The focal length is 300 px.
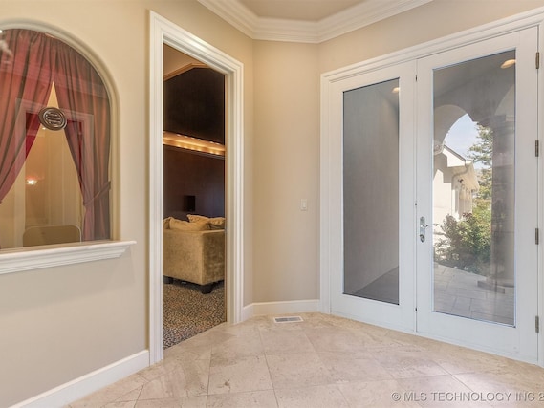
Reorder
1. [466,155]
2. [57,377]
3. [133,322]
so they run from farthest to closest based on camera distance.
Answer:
[466,155] → [133,322] → [57,377]

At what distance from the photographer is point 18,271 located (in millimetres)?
1499

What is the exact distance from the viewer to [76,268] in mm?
1731

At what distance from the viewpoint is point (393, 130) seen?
2846 millimetres

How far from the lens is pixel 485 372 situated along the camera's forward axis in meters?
2.11

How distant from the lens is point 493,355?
2324 millimetres

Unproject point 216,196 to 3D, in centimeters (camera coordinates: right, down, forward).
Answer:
(-158, -22, 836)

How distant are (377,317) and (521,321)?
3.51 ft

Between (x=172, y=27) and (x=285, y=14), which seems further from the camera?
(x=285, y=14)

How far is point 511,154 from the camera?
2305 millimetres

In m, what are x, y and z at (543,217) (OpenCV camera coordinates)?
(1.91, 0.09, 2.17)

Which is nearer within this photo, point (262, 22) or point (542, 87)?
point (542, 87)

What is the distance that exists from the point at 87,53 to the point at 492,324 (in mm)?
3456

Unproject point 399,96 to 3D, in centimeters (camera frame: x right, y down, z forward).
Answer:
(117, -99, 279)

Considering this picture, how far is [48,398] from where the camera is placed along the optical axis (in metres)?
1.61

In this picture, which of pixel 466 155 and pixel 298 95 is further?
pixel 298 95

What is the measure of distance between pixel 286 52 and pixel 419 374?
10.2 feet

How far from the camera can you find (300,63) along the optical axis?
3.21 m

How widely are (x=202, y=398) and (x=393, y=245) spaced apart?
6.73 feet

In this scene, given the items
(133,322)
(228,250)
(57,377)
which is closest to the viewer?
(57,377)

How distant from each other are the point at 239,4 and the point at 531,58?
7.83 ft

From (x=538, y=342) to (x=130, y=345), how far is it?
2888 mm

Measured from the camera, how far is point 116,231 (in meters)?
1.95
